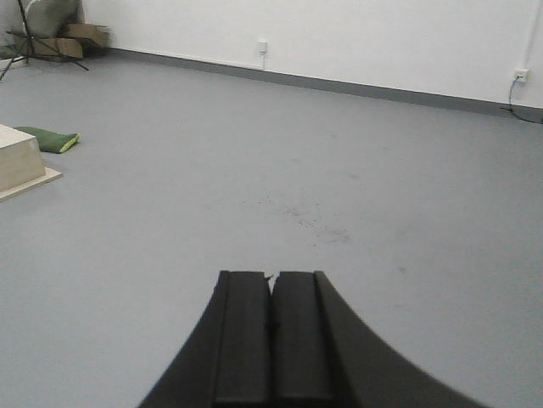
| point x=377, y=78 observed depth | 332.5 centimeters. |
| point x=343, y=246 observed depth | 161.5 centimeters. |
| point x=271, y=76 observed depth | 379.1 centimeters. |
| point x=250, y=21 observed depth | 369.9 centimeters. |
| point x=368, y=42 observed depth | 325.3 centimeters. |
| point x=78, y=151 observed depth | 241.2 centimeters. |
